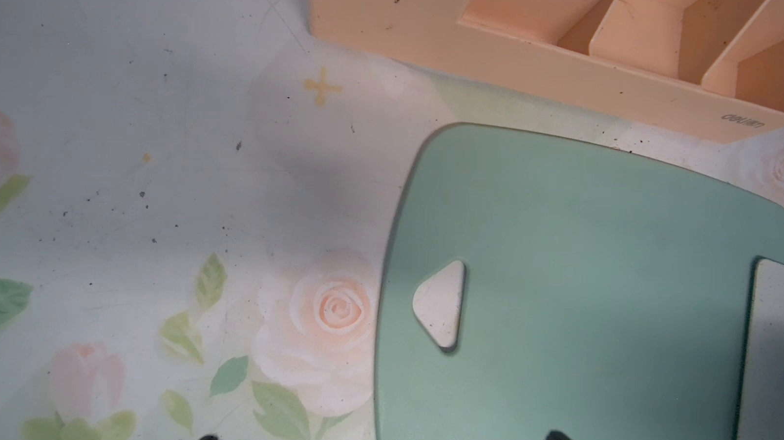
To reach the peach file organizer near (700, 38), the hand has to go right.
The lateral correction needed for the green board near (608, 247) is to the right.
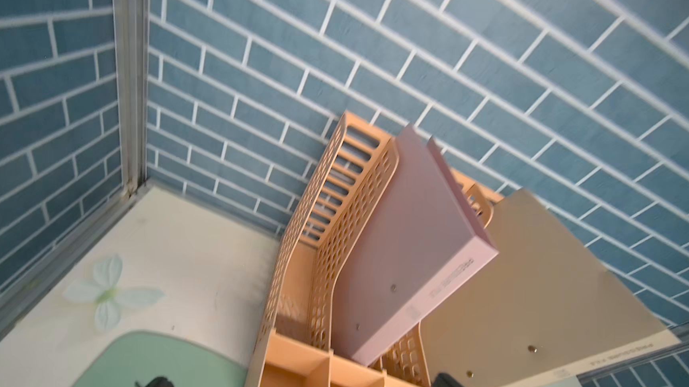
To reach the green board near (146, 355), the hand has to go left.
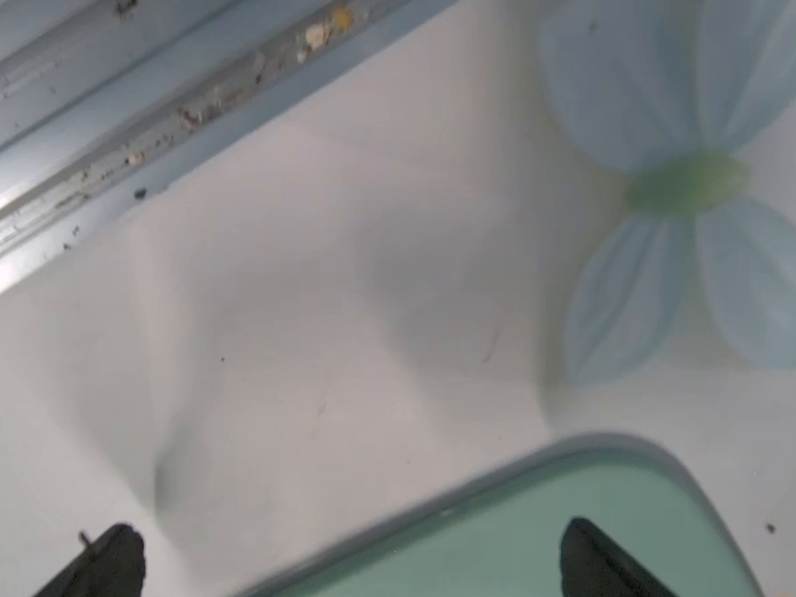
To reach the green board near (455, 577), the hand has to go right.
